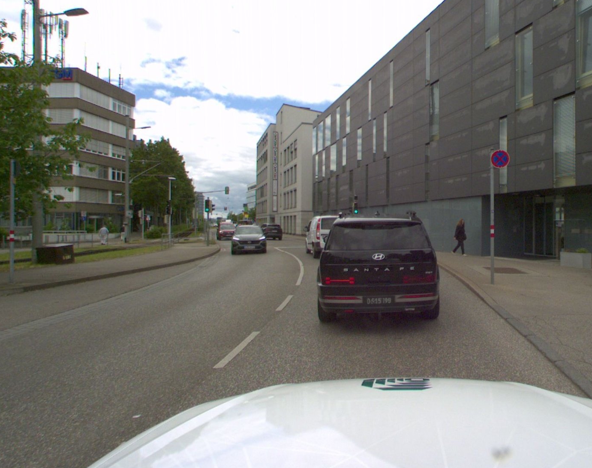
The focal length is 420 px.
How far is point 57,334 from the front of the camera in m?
7.17

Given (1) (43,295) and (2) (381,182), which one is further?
(2) (381,182)

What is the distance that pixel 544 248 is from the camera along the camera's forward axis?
1708 cm

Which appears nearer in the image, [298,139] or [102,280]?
[102,280]

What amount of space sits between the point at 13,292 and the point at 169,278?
3.88 metres

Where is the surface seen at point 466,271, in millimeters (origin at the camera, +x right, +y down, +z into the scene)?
(4782, 1061, 10907)

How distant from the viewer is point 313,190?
55.3 metres

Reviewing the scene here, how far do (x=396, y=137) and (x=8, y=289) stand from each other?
69.5 ft

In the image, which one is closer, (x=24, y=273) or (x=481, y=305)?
(x=481, y=305)

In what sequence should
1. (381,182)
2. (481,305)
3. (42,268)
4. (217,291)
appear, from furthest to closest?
1. (381,182)
2. (42,268)
3. (217,291)
4. (481,305)

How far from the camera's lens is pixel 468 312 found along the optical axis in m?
6.59

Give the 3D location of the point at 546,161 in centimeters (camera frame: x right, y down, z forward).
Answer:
(904, -259, 1338)

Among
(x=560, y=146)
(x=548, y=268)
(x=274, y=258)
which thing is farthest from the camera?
(x=274, y=258)

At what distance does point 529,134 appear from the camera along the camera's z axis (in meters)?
14.3

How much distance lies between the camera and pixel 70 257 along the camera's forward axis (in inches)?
688

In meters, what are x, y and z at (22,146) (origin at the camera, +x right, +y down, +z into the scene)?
(-6.50, -2.16, 12.06)

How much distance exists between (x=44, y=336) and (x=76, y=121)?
7.52 metres

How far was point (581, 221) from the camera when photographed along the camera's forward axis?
15097 mm

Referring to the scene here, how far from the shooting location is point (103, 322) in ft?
25.7

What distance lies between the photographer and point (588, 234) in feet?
48.6

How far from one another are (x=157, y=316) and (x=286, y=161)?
58.6m

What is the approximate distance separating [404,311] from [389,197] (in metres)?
22.7

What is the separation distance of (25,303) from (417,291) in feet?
27.1
